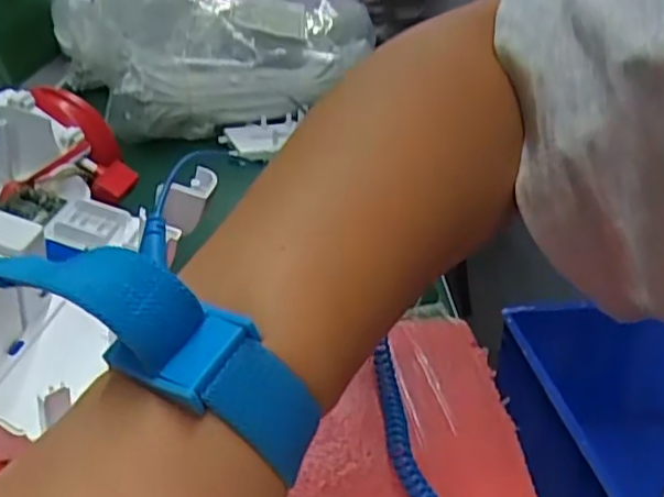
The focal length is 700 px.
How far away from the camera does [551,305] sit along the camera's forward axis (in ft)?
3.782

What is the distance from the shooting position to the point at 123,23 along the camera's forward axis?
2.368ft

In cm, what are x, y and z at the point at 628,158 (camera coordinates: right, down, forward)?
(9.3, -2.8, 21.9)

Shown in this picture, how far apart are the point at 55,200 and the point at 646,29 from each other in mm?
331

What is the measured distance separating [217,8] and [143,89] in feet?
0.504

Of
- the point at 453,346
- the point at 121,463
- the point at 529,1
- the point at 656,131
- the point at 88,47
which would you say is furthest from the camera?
the point at 88,47

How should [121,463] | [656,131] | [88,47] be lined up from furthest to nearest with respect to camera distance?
[88,47] > [656,131] > [121,463]

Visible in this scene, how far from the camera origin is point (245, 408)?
15.6 centimetres

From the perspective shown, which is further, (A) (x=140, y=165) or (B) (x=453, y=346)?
(A) (x=140, y=165)

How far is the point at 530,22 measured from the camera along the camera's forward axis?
9.33 inches

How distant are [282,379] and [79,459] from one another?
0.154 ft

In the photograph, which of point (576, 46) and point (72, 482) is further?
point (576, 46)

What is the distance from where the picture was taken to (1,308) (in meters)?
0.308

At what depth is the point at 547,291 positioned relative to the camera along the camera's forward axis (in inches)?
44.91

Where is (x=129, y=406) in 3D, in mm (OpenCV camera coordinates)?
(-45, 36, 158)

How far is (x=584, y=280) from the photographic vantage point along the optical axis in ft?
0.841

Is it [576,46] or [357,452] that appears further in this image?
[357,452]

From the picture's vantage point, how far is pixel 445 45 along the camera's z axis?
21.6cm

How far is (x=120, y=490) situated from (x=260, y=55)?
570mm

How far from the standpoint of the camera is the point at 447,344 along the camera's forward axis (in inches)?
14.53

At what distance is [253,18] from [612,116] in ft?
1.835

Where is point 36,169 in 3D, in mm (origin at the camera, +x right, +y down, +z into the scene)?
(-177, -47, 424)

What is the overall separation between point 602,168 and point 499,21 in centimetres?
6.4
